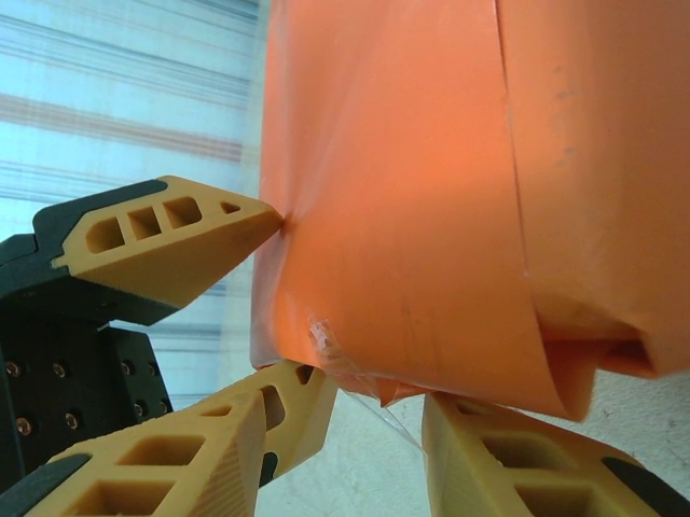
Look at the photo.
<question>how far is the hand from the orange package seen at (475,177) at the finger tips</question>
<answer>6.2 centimetres</answer>
